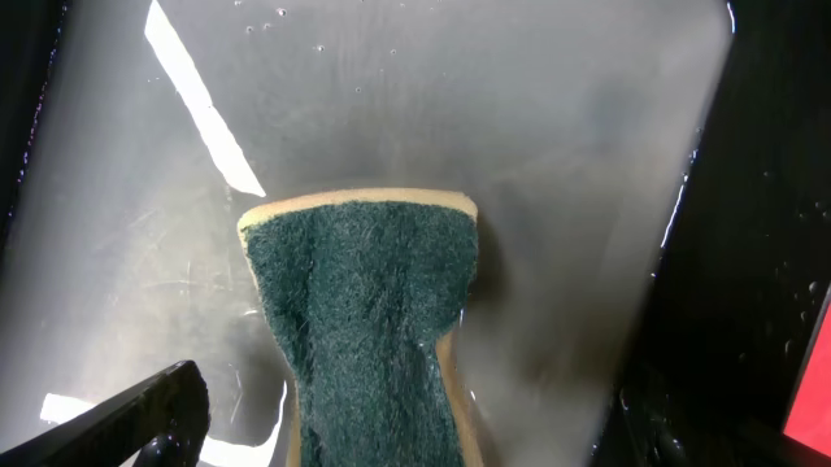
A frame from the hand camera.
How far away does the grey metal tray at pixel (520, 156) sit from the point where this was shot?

approximately 116mm

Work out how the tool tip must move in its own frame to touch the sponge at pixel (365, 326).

10mm left, 16mm up and 1mm forward

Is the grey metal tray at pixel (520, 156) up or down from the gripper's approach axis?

up

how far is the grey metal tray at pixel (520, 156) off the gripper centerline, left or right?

29mm right

